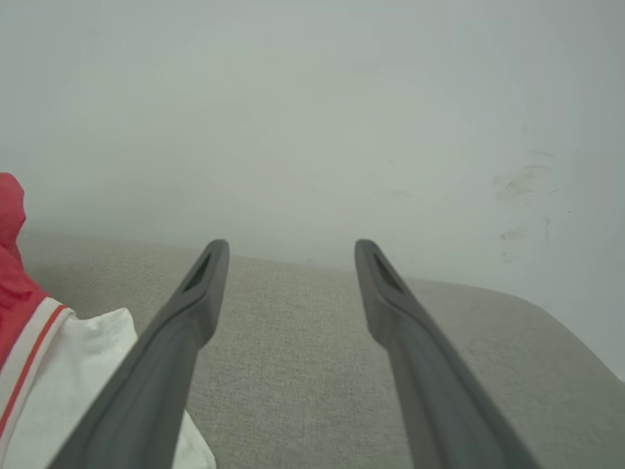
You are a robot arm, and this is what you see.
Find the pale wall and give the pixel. x=290, y=116
